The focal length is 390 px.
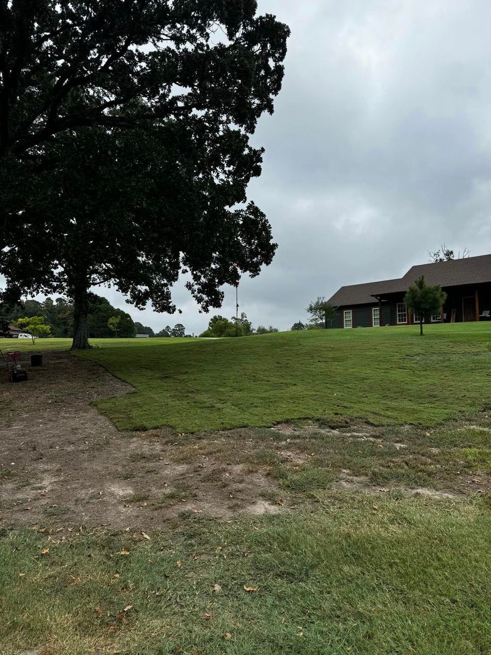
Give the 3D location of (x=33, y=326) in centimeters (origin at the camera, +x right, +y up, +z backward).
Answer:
(-1721, 7, -3138)

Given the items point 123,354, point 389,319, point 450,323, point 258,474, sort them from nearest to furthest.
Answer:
point 258,474 → point 123,354 → point 450,323 → point 389,319

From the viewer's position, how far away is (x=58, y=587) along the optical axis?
2660mm

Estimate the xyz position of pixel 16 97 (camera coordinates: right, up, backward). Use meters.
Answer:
(-7.36, 7.38, -12.44)

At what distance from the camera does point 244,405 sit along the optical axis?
27.7 feet

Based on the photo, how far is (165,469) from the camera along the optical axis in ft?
16.5

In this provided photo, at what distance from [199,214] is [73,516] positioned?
9913 mm

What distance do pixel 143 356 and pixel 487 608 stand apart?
1622cm

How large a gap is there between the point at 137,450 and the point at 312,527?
130 inches

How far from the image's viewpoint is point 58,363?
53.6ft

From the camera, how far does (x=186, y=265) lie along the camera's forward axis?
15539 mm

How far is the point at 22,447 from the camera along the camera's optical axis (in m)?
6.07

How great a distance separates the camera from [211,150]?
1355 cm

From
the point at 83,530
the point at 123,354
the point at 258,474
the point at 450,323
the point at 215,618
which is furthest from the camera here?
the point at 450,323

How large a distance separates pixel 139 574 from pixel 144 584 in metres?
0.13

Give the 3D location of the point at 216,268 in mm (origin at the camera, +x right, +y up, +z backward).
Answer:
(-1102, 2257, -14914)

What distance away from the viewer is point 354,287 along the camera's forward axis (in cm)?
4056

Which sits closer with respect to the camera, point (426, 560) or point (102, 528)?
point (426, 560)

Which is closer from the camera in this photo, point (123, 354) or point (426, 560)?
point (426, 560)

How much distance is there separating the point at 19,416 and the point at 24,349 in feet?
73.7

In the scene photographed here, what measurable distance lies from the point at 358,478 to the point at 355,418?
287 cm

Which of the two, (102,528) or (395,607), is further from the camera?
(102,528)

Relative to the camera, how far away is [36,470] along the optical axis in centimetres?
511
